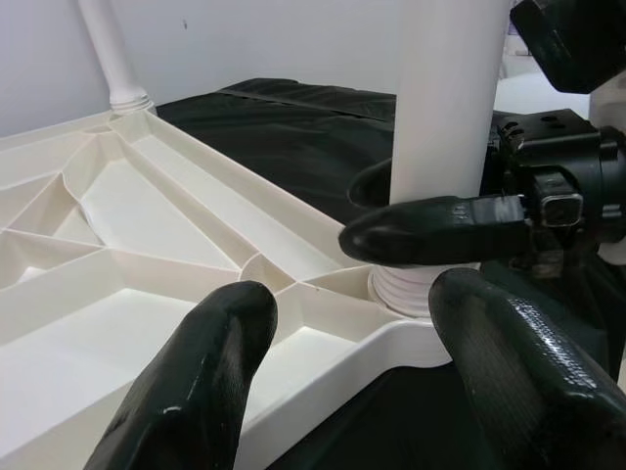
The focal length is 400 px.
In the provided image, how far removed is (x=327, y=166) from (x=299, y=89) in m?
0.307

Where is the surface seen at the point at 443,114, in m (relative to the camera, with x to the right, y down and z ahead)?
(0.043, -0.045, 0.142)

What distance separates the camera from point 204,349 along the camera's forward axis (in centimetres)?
6.8

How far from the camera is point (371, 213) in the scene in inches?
6.28

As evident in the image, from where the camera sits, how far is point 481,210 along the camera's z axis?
0.477 feet

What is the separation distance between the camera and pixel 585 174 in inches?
5.60

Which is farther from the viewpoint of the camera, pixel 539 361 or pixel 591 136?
pixel 591 136

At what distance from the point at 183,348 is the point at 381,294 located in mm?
127

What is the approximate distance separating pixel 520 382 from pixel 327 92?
585 millimetres

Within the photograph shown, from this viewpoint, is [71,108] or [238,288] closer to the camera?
[238,288]

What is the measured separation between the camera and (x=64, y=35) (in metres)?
0.463

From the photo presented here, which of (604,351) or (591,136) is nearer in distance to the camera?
(591,136)

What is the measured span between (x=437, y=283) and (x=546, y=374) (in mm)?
43

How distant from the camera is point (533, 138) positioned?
0.152m

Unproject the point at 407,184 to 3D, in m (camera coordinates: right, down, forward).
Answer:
(0.034, -0.022, 0.161)

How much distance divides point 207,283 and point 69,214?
0.591 ft

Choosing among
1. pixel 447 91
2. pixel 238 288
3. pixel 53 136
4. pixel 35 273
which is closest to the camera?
pixel 238 288

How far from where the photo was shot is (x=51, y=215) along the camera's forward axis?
30.4 cm

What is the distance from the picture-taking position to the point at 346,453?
157 millimetres

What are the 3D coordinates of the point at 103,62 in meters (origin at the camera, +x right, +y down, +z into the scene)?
(-0.272, -0.217, 0.479)

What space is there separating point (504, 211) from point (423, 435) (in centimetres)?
9.5

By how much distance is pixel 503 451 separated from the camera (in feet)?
0.227

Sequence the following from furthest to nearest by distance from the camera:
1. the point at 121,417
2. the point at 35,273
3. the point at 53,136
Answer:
the point at 53,136 → the point at 35,273 → the point at 121,417
